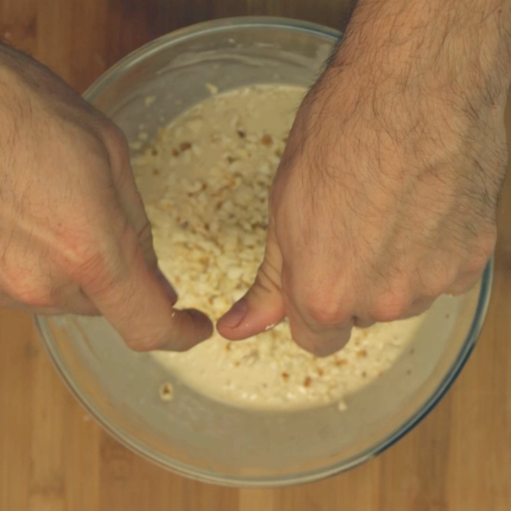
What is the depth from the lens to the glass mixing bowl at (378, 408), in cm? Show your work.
Edge pixels: (264, 17), (264, 485)
Real size parallel to the image plane ≈ 22.0 cm
Size in the image = 485 − 17 = 468 px
Focal length ≈ 1500 px
Depth = focal length × real size ÷ size in the image = 1500 × 22.0 ÷ 468 = 70.5 cm
